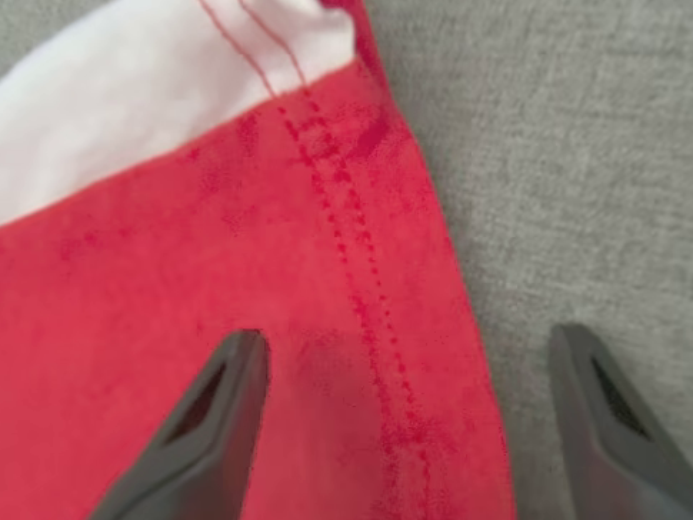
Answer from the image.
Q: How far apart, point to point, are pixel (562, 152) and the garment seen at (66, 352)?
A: 4.0 in
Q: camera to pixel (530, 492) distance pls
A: 3.9 in
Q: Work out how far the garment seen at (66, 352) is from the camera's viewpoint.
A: 5.6 in
